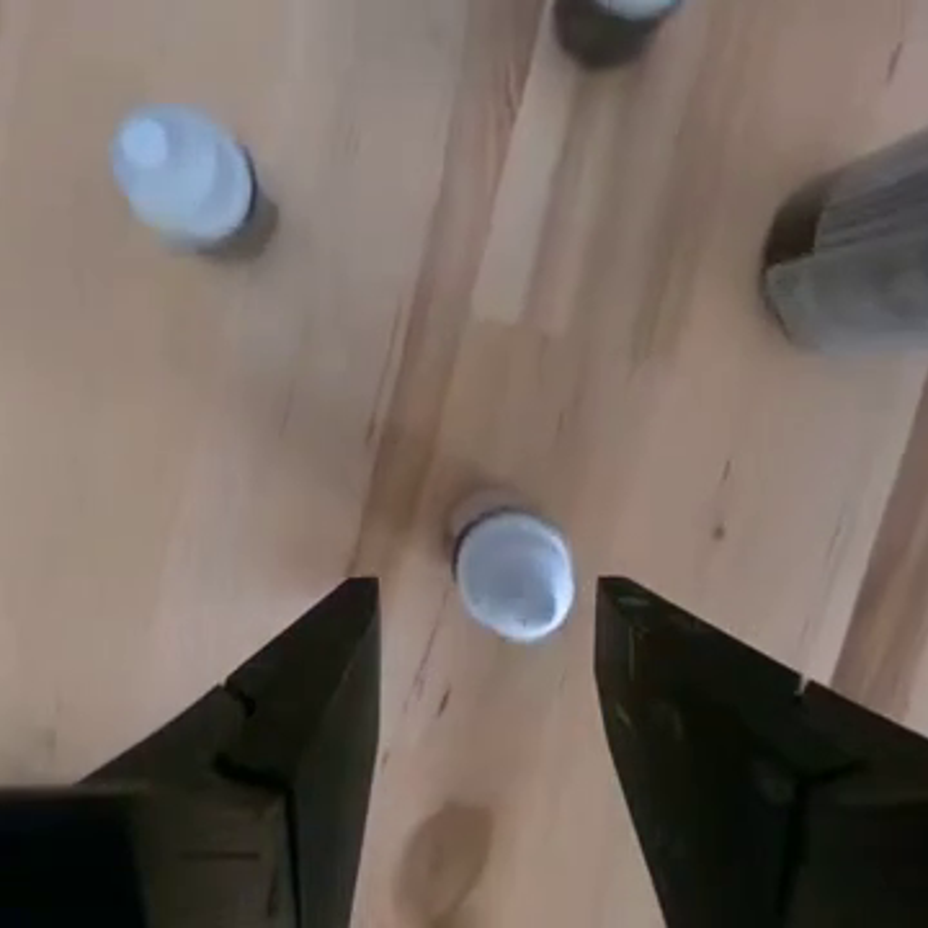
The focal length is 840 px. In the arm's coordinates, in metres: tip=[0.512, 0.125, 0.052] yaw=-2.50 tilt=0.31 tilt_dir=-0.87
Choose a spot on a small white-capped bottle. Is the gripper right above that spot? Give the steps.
Small white-capped bottle: pixel (181, 163)
Spot straight below the gripper: (489, 585)
Gap right in the picture ≈ -0.041 m
Gap up in the picture ≈ 0.058 m
Picture right, in the arm's axes = (cos(yaw), sin(yaw)) = (cos(-2.50), sin(-2.50)) = (-0.801, -0.598)
Picture up, in the arm's axes = (-sin(yaw), cos(yaw)) = (0.598, -0.801)
Move = gap right × picture right + gap up × picture up = -0.041 × (-0.801, -0.598) + 0.058 × (0.598, -0.801) = (0.068, -0.022) m
New position = tip + move = (0.512, 0.125) + (0.068, -0.022) = (0.580, 0.103) m
Distance to move = √(0.068² + (-0.022)²) = 0.071 m
Lined up (within 0.02 m)? 0.071 ≥ 0.02, so no
